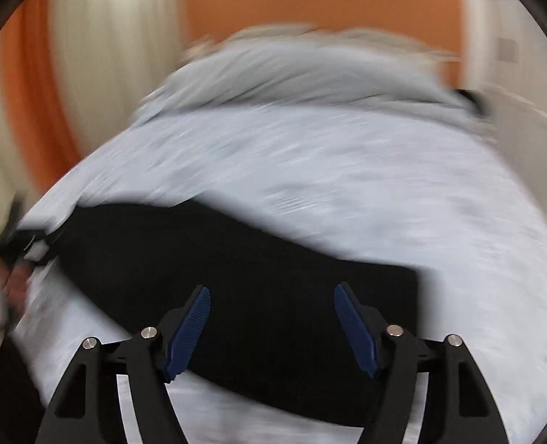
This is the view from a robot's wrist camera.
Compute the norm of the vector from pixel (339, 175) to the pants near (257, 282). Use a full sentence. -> Between pixel (339, 175) and the pants near (257, 282), the distance is 24.1 centimeters.
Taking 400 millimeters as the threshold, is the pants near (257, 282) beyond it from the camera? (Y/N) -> N
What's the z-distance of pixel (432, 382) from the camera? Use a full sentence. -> In this image, the depth of pixel (432, 382) is roughly 5.5 centimeters.
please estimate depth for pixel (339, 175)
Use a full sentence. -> Pixel (339, 175) sits 37.0 centimeters from the camera.
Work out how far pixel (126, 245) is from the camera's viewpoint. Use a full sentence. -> The estimated depth of pixel (126, 245) from the camera is 26.0 centimeters.
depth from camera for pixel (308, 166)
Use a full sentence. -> The camera is separated from pixel (308, 166) by 39.4 centimeters.
